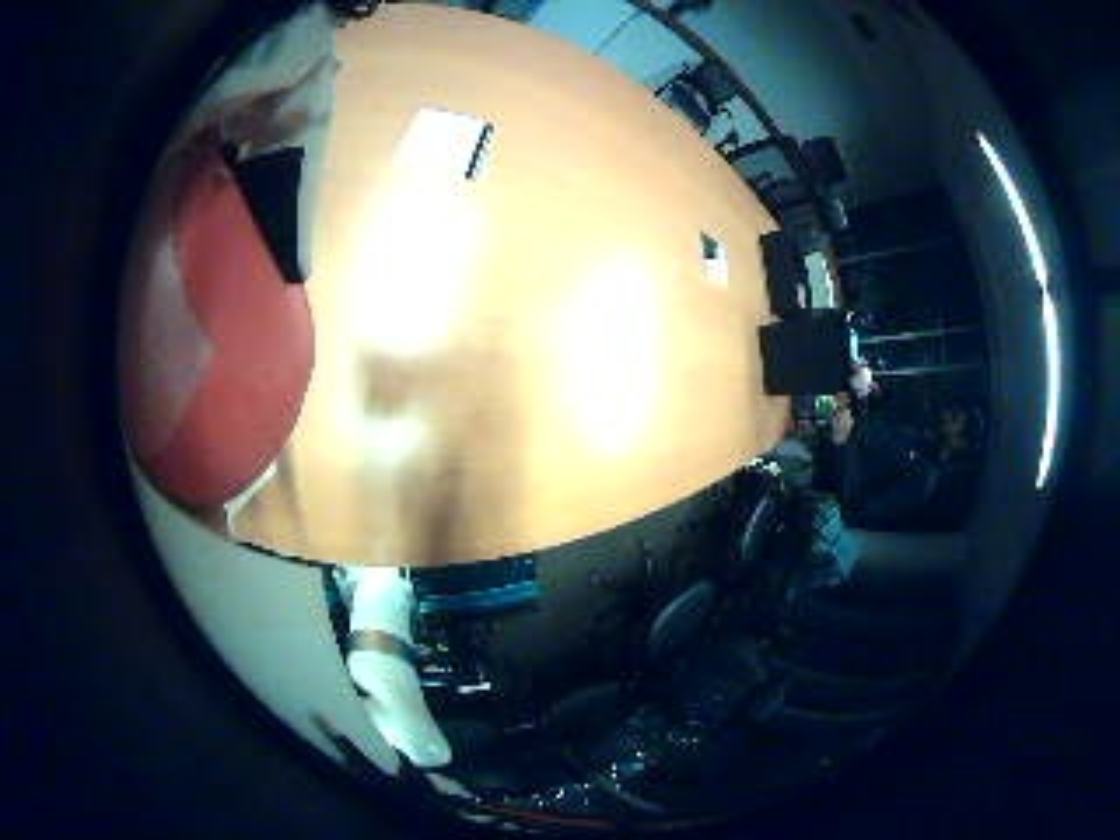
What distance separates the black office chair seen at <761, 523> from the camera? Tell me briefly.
137.9 centimetres from the camera.
